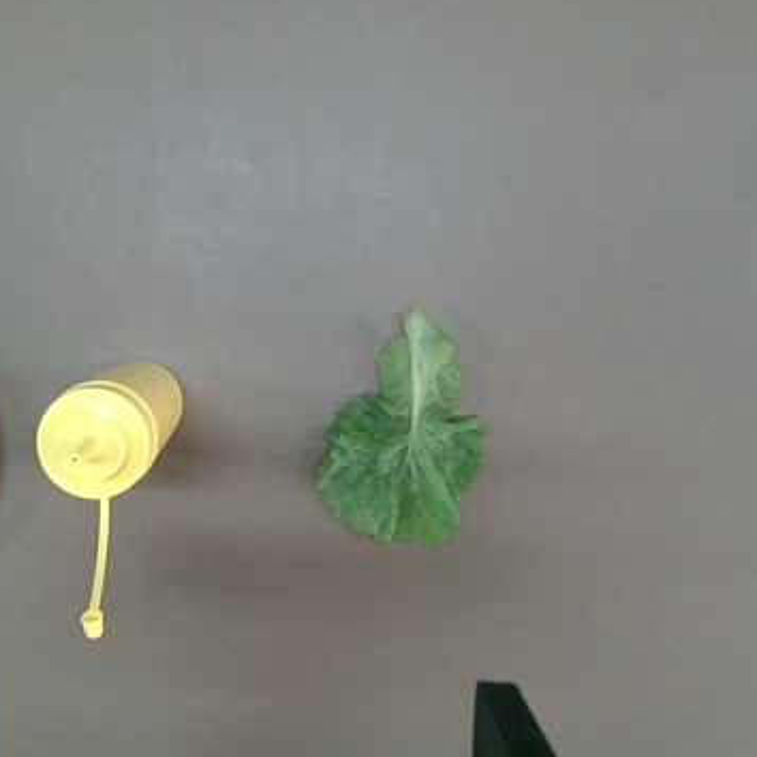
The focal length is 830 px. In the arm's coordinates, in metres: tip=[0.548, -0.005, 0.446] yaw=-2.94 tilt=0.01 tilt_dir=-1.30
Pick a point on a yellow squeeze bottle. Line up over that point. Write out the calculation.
Yellow squeeze bottle: at (105, 430)
Spot straight below the gripper: (274, 419)
Gap right in the picture ≈ -0.085 m
Gap up in the picture ≈ 0.016 m
Picture right, in the arm's axes = (cos(yaw), sin(yaw)) = (cos(-2.94), sin(-2.94)) = (-0.980, -0.200)
Picture up, in the arm's axes = (-sin(yaw), cos(yaw)) = (0.200, -0.980)
Move = gap right × picture right + gap up × picture up = -0.085 × (-0.980, -0.200) + 0.016 × (0.200, -0.980) = (0.086, 0.001) m
New position = tip + move = (0.548, -0.005) + (0.086, 0.001) = (0.634, -0.004) m
Distance to move = √(0.086² + 0.001²) = 0.086 m
Lined up before the move (within 0.02 m)? 0.086 ≥ 0.02, so no
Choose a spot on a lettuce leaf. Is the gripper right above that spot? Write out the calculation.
Lettuce leaf: at (396, 471)
Spot straight below the gripper: (274, 419)
Gap right in the picture ≈ 0.087 m
Gap up in the picture ≈ -0.037 m
Picture right, in the arm's axes = (cos(yaw), sin(yaw)) = (cos(-2.94), sin(-2.94)) = (-0.980, -0.200)
Picture up, in the arm's axes = (-sin(yaw), cos(yaw)) = (0.200, -0.980)
Move = gap right × picture right + gap up × picture up = 0.087 × (-0.980, -0.200) + (-0.037) × (0.200, -0.980) = (-0.093, 0.019) m
New position = tip + move = (0.548, -0.005) + (-0.093, 0.019) = (0.455, 0.014) m
Distance to move = √((-0.093)² + 0.019²) = 0.095 m
Lined up (within 0.02 m)? 0.095 ≥ 0.02, so no
